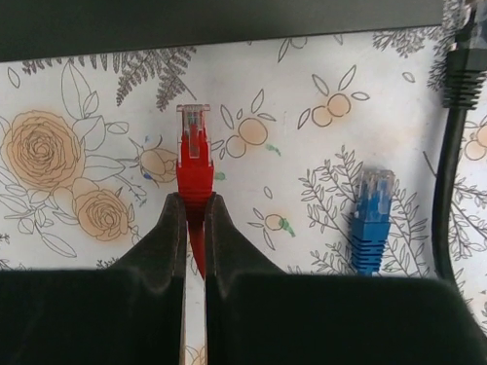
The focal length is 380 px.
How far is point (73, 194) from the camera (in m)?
0.183
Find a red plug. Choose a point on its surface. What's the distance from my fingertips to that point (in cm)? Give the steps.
Where the fingertips would meet: at (198, 204), depth ≈ 14.9 cm
Red plug: at (196, 169), depth ≈ 13.3 cm
Forward = object depth − fingertip depth = 13.3 − 14.9 = -1.6 cm
Right of the fingertips ≈ -0.1 cm
Down from the fingertips ≈ -1.4 cm
Total distance = √(forward² + right² + down²) = √((-1.6)² + (-0.1)² + (-1.4)²) = 2.1 cm
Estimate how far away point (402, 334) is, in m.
0.031
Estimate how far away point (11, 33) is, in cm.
14.0
